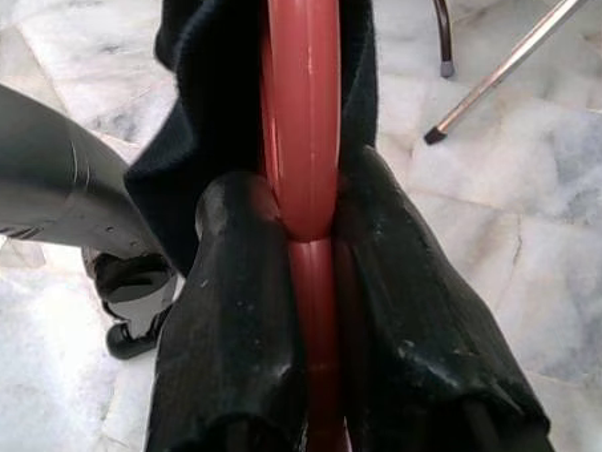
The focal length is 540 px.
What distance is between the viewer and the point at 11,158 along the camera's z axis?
276 mm

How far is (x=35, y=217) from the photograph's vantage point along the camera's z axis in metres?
0.31

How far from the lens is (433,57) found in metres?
1.10

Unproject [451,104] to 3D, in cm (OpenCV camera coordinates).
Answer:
(28.1, -22.8, 103.9)

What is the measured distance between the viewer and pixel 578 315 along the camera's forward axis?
2.777 ft

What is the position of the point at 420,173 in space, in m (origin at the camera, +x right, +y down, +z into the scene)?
(0.211, -0.092, 0.972)

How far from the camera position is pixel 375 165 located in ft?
0.27

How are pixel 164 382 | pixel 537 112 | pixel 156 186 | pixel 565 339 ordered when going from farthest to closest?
pixel 537 112, pixel 565 339, pixel 156 186, pixel 164 382

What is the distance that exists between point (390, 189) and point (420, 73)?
1069 millimetres

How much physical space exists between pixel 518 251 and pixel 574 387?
0.22 metres

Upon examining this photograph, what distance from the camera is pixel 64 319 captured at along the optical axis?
0.91 meters

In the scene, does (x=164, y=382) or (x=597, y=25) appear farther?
(x=597, y=25)

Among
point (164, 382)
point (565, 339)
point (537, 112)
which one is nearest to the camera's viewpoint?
point (164, 382)

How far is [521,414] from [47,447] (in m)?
0.91

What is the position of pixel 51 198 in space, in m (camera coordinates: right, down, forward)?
(-0.147, -0.016, 0.305)

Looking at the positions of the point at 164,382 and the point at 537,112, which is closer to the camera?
the point at 164,382

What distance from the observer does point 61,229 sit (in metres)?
0.33

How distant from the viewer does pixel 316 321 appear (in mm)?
72

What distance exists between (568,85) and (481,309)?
111.7cm

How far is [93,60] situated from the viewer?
112.7 cm

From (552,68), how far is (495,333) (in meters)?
1.14

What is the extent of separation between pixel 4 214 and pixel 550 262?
2.693 ft

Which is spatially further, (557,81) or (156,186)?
(557,81)
